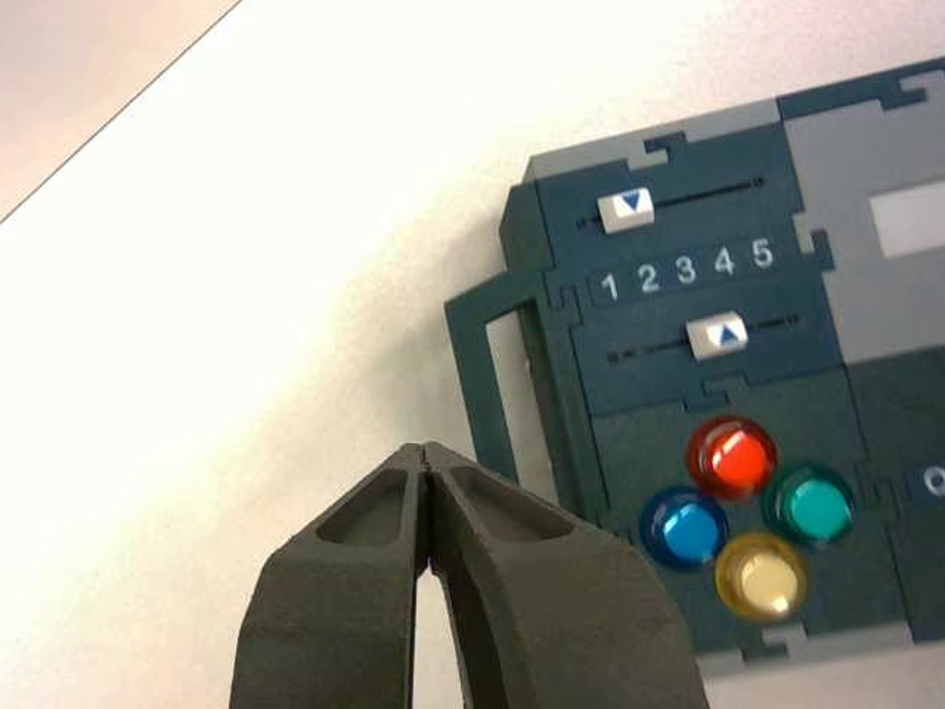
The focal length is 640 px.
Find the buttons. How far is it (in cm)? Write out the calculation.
Location: (734, 457)
Endpoints: (687, 458), (777, 458)
Apparent size = 777 - 687 = 90 px
Actual size ~ 3.4 cm
Depth = focal length * actual size / apparent size = 640 * 3.4 / 90 = 24.2 cm
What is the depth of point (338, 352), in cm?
35.9
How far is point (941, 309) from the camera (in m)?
0.25
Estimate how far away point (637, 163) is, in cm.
26.0
